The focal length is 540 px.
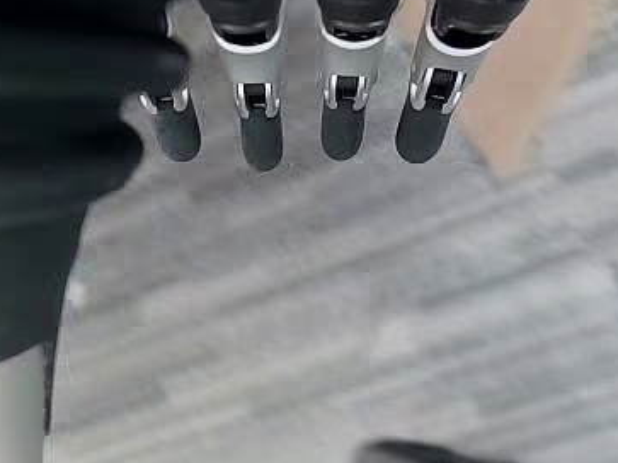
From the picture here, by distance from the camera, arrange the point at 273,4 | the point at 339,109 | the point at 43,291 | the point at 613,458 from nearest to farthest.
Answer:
the point at 43,291, the point at 273,4, the point at 339,109, the point at 613,458

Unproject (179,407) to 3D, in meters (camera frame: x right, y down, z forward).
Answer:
(-0.146, 0.201, 0.576)

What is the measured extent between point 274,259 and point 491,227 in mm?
224

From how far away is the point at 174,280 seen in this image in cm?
59.8

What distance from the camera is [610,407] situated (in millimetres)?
539

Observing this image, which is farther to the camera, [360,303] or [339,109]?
[360,303]

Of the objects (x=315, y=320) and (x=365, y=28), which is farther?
(x=315, y=320)

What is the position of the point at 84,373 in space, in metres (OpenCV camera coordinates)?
(-0.267, 0.169, 0.592)

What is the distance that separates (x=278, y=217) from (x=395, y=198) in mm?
127

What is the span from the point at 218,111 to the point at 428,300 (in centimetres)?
31.5

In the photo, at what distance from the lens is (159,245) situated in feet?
1.99

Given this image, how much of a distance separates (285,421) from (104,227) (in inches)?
12.18

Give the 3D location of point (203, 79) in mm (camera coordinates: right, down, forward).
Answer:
(-125, -178, 630)

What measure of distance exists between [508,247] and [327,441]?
0.892 ft

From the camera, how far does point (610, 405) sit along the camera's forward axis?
0.54 metres

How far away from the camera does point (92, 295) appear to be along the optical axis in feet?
1.98

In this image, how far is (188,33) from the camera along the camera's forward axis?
642 millimetres

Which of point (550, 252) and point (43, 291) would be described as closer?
point (43, 291)

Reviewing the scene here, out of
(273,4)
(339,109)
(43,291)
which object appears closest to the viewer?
(43,291)

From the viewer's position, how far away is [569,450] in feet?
1.75

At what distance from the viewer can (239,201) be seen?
0.60 metres

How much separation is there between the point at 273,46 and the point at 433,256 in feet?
1.50

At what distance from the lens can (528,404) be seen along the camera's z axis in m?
0.55
